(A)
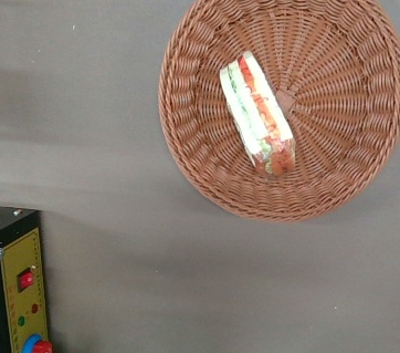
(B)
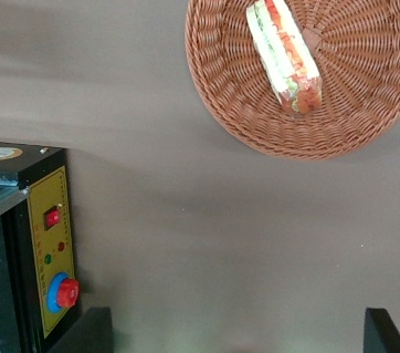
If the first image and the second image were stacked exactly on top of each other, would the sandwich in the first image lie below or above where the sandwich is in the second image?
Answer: Below.
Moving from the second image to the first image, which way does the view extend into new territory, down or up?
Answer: Up.
